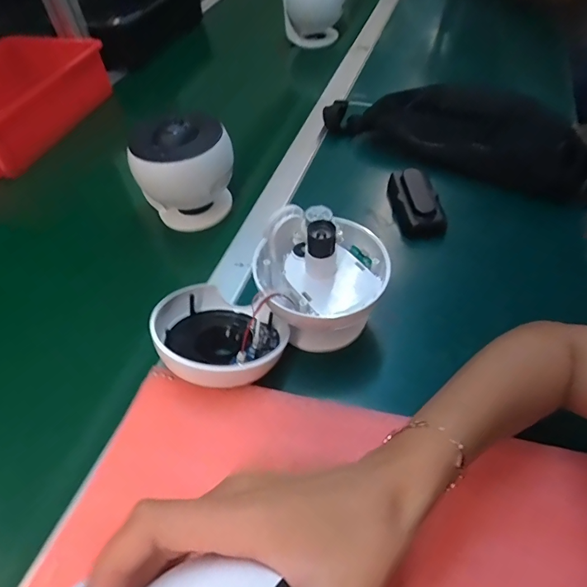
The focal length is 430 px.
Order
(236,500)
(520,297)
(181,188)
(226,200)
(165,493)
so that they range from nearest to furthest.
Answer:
(236,500) < (165,493) < (181,188) < (226,200) < (520,297)

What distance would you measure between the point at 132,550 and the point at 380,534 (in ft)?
0.312

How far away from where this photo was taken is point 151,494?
321 mm

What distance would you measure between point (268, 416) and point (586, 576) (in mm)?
235

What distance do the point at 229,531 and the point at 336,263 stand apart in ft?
0.844

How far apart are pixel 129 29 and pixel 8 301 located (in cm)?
67.8

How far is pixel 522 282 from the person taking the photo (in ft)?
2.005

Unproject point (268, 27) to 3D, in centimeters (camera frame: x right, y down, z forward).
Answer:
(-5.7, -59.6, 95.3)

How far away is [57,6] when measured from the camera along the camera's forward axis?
0.746m

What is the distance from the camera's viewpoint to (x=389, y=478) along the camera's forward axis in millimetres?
193

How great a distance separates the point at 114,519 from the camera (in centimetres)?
30.7

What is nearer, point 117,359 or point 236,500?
point 236,500

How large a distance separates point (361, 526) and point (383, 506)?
15 millimetres

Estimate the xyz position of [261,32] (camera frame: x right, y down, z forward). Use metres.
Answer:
(-0.073, -0.593, 0.968)

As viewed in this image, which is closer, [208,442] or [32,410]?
[208,442]

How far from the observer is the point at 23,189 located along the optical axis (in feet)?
2.111

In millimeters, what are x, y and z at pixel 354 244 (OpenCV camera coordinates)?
(59, -47, 413)

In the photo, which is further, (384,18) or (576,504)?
(384,18)

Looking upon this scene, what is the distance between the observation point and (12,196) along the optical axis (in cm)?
63.2

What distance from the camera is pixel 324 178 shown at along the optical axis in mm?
600

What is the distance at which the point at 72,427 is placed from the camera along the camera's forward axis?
590mm

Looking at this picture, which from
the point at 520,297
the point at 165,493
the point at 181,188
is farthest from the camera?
the point at 520,297

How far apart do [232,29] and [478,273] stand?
32.28 inches
